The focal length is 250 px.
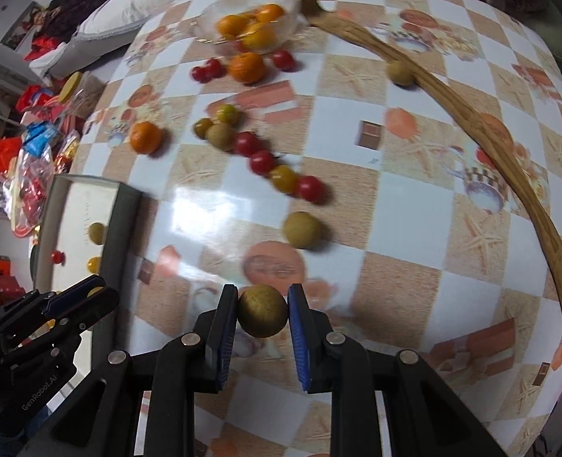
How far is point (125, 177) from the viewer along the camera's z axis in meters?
0.25

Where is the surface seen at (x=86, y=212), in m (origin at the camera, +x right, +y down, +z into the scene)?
(-0.265, -0.023, 0.261)

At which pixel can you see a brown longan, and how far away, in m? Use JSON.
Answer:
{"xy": [262, 310], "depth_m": 0.112}

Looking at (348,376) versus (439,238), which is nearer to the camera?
(348,376)

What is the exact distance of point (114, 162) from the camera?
10.48 inches

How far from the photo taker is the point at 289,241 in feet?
0.58

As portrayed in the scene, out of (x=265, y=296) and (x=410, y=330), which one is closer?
(x=265, y=296)

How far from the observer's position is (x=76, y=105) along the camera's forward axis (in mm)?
462

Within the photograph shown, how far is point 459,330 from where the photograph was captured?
0.15 m

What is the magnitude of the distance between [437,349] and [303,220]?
0.15 m

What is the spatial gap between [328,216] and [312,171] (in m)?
0.04

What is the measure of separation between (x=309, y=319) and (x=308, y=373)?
0.080 feet

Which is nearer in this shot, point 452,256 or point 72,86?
point 452,256

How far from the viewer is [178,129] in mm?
242

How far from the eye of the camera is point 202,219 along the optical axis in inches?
8.50

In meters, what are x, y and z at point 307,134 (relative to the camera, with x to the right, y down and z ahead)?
(0.024, -0.081, 0.203)

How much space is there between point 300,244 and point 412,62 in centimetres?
21.1

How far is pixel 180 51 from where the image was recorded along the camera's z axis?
271 millimetres

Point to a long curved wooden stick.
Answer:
(480, 125)
